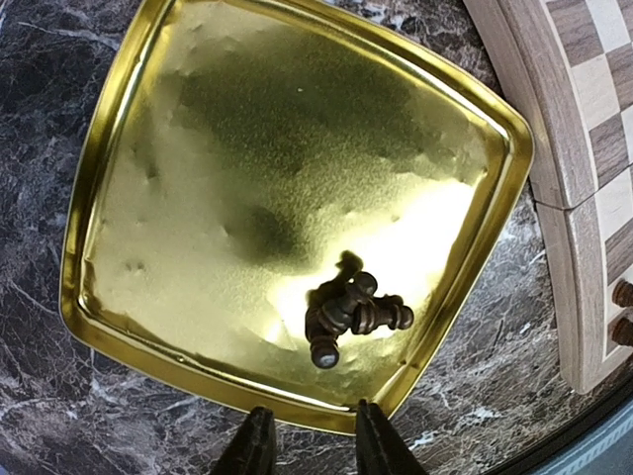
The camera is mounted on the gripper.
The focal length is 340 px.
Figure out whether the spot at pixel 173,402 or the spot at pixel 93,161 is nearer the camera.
the spot at pixel 93,161

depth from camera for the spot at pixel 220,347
approx. 152 mm

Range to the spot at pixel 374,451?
approx. 67 mm

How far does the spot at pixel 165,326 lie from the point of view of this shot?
approx. 147 mm

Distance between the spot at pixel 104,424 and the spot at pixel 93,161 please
approx. 162 mm

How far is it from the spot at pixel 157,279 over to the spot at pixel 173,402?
approx. 76 mm

